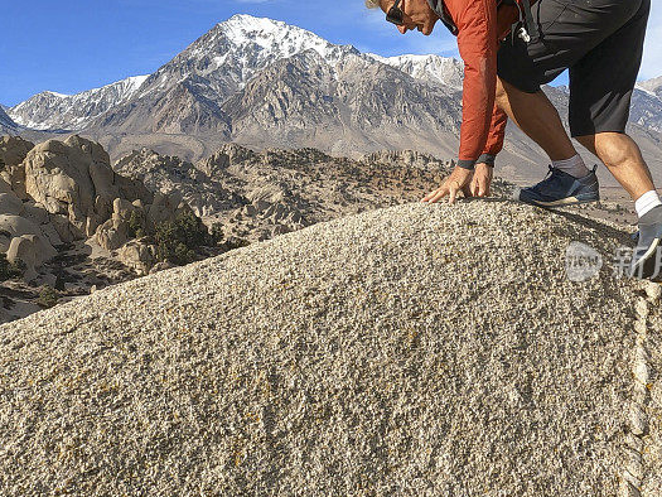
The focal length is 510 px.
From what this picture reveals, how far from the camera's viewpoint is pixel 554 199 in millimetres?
5105

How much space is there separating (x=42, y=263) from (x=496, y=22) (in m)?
32.9

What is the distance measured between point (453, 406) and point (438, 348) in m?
0.47

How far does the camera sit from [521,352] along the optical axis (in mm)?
4015

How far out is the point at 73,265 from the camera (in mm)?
32421

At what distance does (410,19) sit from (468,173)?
139 cm

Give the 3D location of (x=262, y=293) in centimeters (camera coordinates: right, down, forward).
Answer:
(-58, 38, 438)

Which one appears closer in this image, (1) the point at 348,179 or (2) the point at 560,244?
(2) the point at 560,244

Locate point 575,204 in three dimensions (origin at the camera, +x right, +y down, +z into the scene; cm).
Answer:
(243, -43, 506)

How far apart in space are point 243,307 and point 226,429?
1.11 meters

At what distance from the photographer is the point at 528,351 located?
403cm

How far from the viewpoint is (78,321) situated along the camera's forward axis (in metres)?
4.24

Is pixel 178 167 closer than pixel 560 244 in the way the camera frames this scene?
No

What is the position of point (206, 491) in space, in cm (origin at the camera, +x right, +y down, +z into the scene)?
(-77, 150, 316)

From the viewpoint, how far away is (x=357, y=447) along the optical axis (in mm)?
3475

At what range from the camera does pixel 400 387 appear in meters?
3.75

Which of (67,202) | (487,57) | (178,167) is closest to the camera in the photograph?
(487,57)

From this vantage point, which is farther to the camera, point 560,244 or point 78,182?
point 78,182

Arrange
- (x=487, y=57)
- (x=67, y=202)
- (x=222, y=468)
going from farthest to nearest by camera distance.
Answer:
(x=67, y=202) → (x=487, y=57) → (x=222, y=468)

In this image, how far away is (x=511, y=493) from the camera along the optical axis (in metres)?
3.35

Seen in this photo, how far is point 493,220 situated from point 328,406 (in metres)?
2.50

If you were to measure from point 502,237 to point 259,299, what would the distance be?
231 centimetres

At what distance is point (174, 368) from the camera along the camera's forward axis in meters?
3.73
